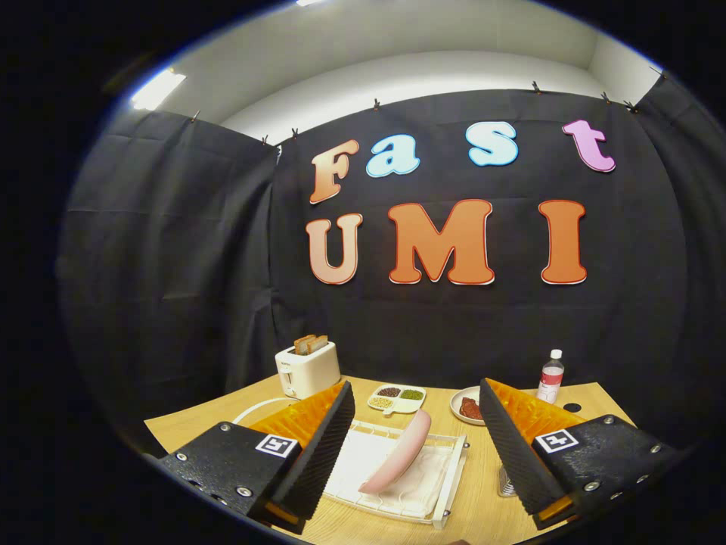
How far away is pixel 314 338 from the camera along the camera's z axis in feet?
2.42

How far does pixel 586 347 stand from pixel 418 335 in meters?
0.56

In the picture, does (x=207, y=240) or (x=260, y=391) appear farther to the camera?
(x=207, y=240)

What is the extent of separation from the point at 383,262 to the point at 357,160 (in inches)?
19.94

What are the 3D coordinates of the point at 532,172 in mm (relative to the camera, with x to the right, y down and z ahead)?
(508, -373, 582)

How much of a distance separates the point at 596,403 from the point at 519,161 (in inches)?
34.09

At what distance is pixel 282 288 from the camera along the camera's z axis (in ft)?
3.70

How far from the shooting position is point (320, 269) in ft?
3.27

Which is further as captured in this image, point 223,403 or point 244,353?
point 244,353

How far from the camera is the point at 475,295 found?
2.241ft

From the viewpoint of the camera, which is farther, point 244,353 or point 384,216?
point 244,353

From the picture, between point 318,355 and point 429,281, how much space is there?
425mm

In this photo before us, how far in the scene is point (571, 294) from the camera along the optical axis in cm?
52.4

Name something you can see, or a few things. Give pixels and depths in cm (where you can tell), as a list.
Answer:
- clear bottle [550,376]
- wooden table [466,515]
- white toaster [308,369]: 60.6 cm
- small black disc [572,407]
- small white divided tray [397,400]: 58.2 cm
- white wire dish rack [451,473]

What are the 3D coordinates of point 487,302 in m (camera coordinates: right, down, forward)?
(0.365, 0.101, 0.662)

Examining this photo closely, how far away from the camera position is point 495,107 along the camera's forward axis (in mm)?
628

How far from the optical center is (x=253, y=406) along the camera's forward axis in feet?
1.84

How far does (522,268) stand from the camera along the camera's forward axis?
1.993ft
